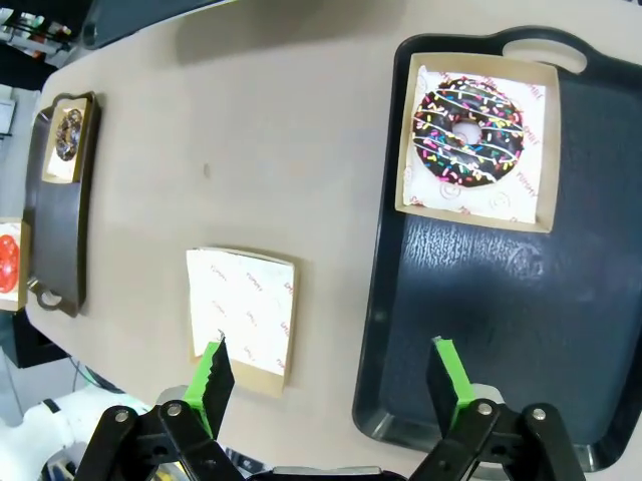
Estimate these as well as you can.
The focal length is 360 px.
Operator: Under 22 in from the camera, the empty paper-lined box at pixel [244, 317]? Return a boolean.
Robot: True
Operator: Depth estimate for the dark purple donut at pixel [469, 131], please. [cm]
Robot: 26.3 cm.
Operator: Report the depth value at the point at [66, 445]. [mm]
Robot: 570 mm.
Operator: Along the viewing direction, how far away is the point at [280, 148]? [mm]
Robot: 377 mm.
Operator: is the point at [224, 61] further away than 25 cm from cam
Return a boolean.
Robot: True
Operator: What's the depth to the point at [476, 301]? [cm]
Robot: 30.3 cm.
